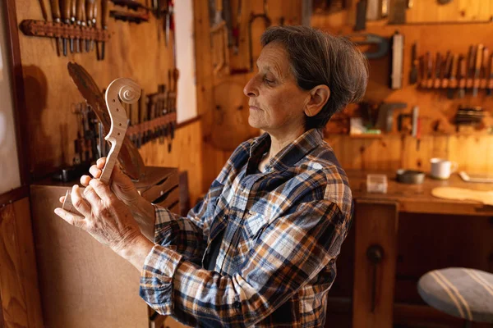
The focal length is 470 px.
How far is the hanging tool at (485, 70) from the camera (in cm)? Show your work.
Opposite edges: (486, 47), (482, 89)
Real size across the line of sight ≈ 27.5 cm
Size in the image = √((486 - 482)² + (89 - 47)²) = 42 px
Depth = focal length × real size / size in the image = 470 × 27.5 / 42 = 307.7 cm
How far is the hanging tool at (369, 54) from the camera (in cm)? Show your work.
Opposite edges: (349, 40), (389, 38)
Real size across the line of sight ≈ 27.1 cm
Size in the image = √((389 - 349)² + (40 - 38)²) = 40 px
Depth = focal length × real size / size in the image = 470 × 27.1 / 40 = 318.4 cm
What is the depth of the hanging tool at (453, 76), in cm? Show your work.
Opposite edges: (456, 55), (450, 98)
Real size across the line of sight ≈ 28.8 cm
Size in the image = √((456 - 450)² + (98 - 55)²) = 43 px
Depth = focal length × real size / size in the image = 470 × 28.8 / 43 = 314.8 cm
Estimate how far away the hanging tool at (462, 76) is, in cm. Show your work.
Opposite edges: (463, 56), (462, 98)
Real size across the line of sight ≈ 27.8 cm
Size in the image = √((463 - 462)² + (98 - 56)²) = 42 px
Depth = focal length × real size / size in the image = 470 × 27.8 / 42 = 311.1 cm
